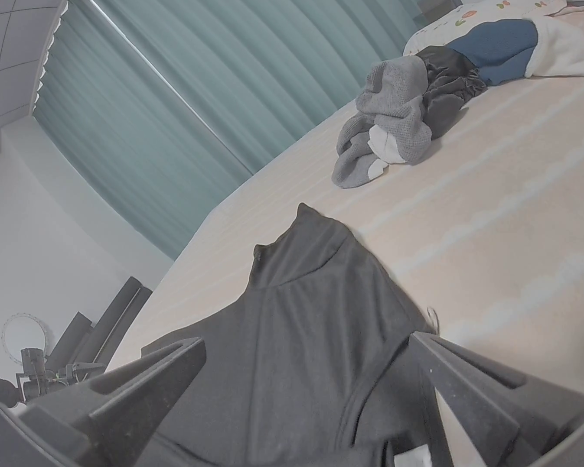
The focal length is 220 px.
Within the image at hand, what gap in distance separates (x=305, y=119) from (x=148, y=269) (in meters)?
2.19

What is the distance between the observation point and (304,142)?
1.01 meters

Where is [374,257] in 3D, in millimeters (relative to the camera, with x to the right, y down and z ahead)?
(79, 23, 206)

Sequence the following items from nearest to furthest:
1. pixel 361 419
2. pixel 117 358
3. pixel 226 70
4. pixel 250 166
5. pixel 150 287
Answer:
1. pixel 361 419
2. pixel 117 358
3. pixel 226 70
4. pixel 250 166
5. pixel 150 287

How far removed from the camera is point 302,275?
0.879ft

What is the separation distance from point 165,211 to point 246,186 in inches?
52.22

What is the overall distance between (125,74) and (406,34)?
2040 mm

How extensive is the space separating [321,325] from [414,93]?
13.23 inches

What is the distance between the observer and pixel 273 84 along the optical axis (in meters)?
1.31

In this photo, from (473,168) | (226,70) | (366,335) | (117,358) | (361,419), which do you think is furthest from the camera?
(226,70)

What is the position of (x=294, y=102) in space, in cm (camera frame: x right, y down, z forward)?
(1.2, -87.6, 136.0)

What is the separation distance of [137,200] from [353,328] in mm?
2493

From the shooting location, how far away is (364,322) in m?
0.17

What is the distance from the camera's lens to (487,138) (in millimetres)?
198

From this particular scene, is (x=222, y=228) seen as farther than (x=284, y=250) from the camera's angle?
Yes

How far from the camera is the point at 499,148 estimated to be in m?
0.18

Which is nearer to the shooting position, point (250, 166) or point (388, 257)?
point (388, 257)

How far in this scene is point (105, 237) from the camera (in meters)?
1.93

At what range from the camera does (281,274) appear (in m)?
0.30

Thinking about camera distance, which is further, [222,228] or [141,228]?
[141,228]

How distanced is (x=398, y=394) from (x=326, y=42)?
162.8cm

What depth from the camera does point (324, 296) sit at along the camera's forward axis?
0.717 feet

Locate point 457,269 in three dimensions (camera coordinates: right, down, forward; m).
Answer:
(0.125, 0.028, 0.144)
